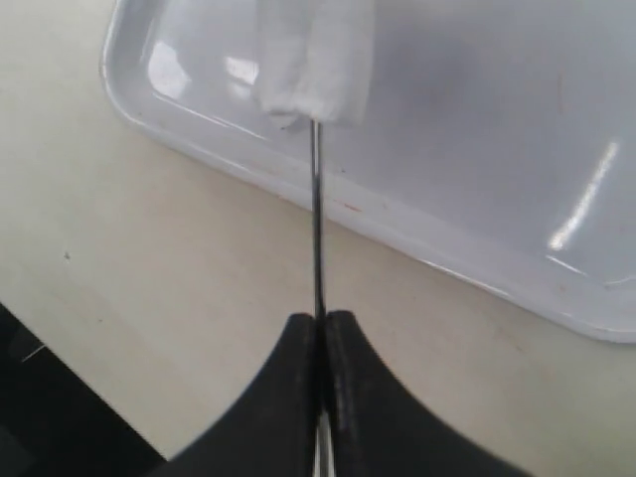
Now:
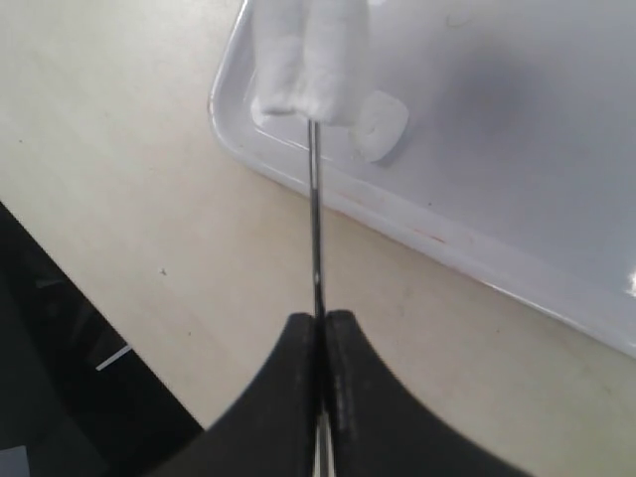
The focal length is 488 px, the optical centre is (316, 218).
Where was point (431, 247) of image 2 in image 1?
[347, 217]
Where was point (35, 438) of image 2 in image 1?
out of view
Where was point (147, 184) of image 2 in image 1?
[40, 160]
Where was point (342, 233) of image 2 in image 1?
[255, 205]
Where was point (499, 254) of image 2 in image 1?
[414, 221]
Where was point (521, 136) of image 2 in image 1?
[433, 96]
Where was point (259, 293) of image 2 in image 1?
[172, 274]
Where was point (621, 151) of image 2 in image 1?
[532, 108]
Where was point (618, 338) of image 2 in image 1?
[531, 300]
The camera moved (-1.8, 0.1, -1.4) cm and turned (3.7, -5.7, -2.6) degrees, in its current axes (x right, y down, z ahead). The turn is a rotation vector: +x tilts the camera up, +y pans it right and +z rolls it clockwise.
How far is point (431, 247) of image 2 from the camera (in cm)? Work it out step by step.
Match in image 1: (347, 217)
Lens distortion: small
Without the rotation = (347, 217) rotated by (-3.7, 5.7, 2.6) degrees = (396, 251)
Parallax in x = 396 − 431 = -35 px
Pixels from centre = 396 − 316 = 80 px
Depth = (focal length × move right − pixels from centre × move ahead) / parallax = (488 × (-1.8) − 80 × (-1.4)) / (-35) = (-878.4 − (-112)) / (-35) = -766.4 / (-35) = 21.9 cm
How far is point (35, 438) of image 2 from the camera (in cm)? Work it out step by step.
Match in image 1: out of view, so can't triangulate
Depth ≈ 42.6 cm
